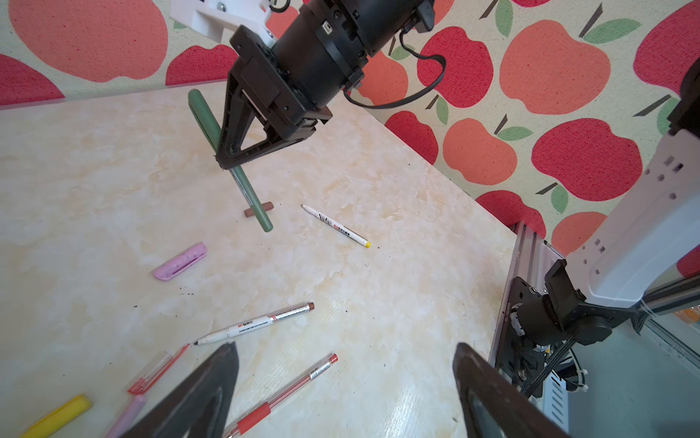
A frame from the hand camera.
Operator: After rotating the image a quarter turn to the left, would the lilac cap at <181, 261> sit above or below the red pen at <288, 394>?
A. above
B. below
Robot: B
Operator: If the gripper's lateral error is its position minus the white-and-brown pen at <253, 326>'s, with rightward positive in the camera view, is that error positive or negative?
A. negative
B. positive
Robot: B
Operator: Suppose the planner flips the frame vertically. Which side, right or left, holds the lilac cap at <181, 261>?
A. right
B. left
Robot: B
